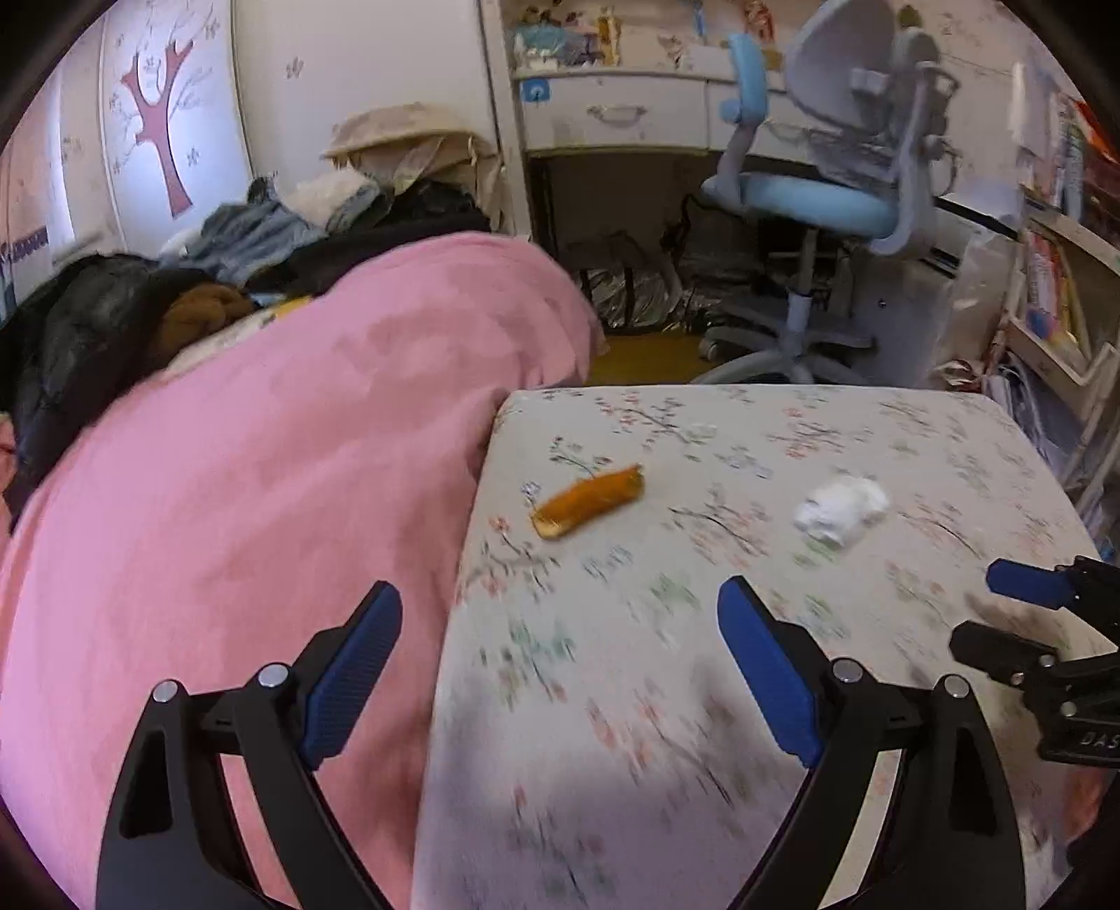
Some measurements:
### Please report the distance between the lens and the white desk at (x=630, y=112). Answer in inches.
27.0 inches.

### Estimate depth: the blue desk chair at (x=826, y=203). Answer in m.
It's roughly 0.497 metres from the lens.

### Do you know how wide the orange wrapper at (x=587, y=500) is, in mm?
22 millimetres, roughly.

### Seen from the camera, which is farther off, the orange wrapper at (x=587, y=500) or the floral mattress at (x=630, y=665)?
Looks like the orange wrapper.

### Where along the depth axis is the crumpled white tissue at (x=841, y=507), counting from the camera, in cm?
Roughly 20.3 centimetres from the viewpoint.

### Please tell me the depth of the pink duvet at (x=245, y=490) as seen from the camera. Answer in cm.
Depth: 18.2 centimetres.

